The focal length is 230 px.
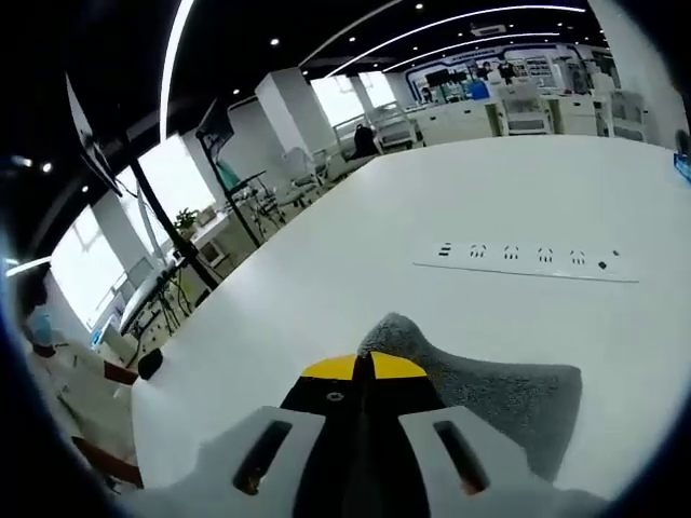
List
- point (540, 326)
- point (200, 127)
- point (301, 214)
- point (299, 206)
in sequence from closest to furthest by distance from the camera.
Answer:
point (540, 326), point (301, 214), point (200, 127), point (299, 206)

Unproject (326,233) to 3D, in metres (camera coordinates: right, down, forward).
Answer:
(-0.061, -0.038, 0.465)

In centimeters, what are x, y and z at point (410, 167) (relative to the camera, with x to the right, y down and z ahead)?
(15.4, -23.9, 60.7)

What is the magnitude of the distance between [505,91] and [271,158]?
4.256m

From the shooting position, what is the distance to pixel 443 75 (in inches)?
151.09

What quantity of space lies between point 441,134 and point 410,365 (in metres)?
2.613

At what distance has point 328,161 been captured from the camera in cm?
303.6

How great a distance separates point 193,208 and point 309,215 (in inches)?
158.95

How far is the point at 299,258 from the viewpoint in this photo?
0.426 meters

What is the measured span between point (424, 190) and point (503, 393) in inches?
15.90

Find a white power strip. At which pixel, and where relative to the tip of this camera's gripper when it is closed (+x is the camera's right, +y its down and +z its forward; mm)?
(536,260), offset (180, -46, 62)

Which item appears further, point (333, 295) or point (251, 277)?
point (251, 277)

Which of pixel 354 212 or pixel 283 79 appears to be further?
pixel 283 79

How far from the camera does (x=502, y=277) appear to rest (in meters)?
0.198

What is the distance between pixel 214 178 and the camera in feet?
11.781

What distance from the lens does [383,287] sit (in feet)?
0.871

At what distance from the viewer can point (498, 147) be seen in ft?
1.617

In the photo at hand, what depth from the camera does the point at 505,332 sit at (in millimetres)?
152
